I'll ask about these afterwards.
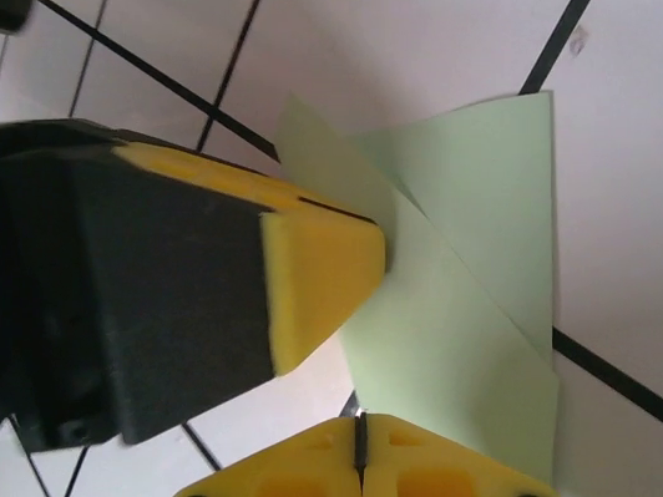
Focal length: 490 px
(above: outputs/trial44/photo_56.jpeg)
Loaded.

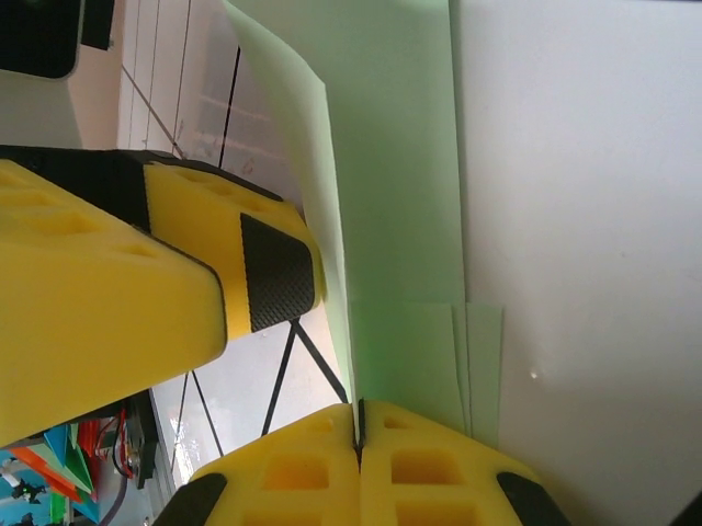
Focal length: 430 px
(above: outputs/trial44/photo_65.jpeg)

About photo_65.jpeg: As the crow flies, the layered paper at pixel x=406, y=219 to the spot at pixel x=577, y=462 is 5.4 centimeters.
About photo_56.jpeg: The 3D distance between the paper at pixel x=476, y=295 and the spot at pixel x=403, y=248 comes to 2.3 centimeters.
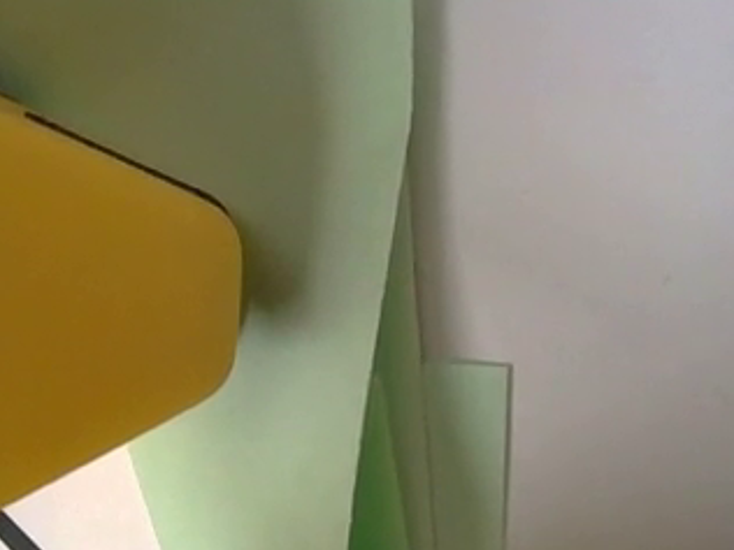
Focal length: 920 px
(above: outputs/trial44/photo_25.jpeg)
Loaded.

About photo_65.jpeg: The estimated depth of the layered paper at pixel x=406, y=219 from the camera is 9.4 centimeters.
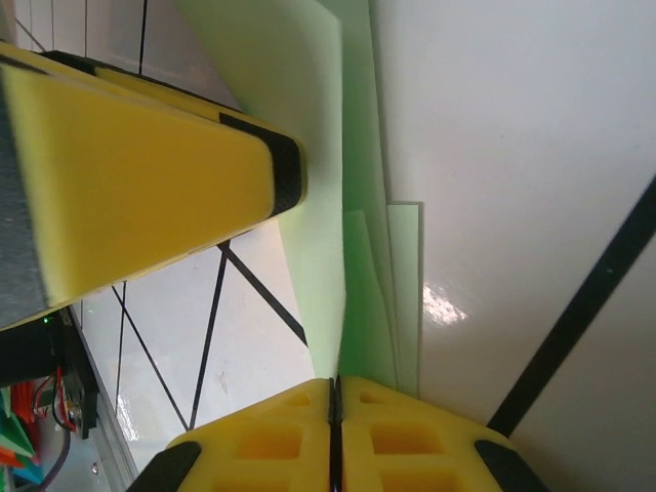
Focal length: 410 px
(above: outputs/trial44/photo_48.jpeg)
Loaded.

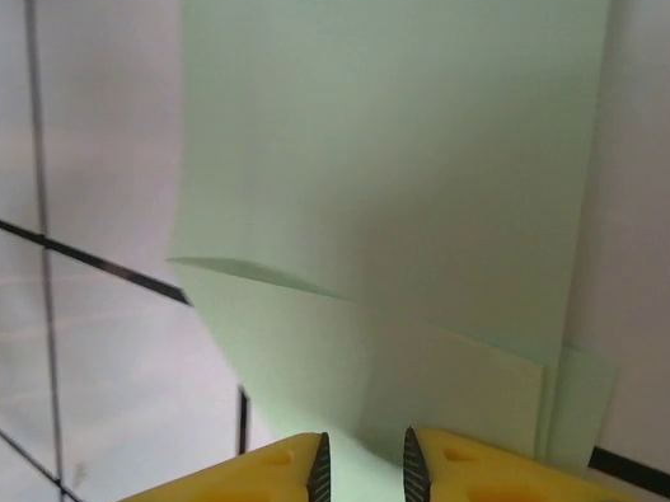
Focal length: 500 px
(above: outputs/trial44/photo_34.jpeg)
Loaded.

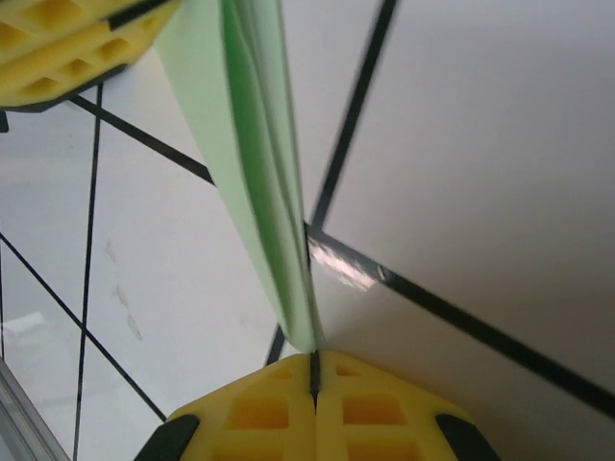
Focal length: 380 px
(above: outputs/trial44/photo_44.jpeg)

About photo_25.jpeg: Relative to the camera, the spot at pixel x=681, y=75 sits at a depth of 7.4 centimeters.
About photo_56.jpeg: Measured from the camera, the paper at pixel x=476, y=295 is 11.2 centimeters away.
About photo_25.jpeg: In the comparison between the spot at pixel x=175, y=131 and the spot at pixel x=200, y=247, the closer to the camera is the spot at pixel x=200, y=247.
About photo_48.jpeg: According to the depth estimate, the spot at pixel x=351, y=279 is 9.3 centimeters from the camera.
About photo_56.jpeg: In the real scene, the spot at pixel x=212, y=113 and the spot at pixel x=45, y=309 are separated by 10.0 centimeters, point to point.
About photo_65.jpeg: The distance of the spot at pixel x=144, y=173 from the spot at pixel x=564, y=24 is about 10.5 centimeters.
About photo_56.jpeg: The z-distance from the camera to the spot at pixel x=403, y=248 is 12.5 centimeters.
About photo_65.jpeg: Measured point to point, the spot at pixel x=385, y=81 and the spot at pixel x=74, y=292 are 7.5 centimeters apart.
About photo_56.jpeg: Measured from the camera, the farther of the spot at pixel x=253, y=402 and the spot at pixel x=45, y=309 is the spot at pixel x=253, y=402.
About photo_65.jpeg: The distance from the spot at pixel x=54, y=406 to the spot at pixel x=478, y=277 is 7.2 centimeters.
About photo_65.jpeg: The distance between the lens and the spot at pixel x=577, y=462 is 6.5 centimeters.
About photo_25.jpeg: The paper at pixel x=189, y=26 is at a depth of 9.6 centimeters.
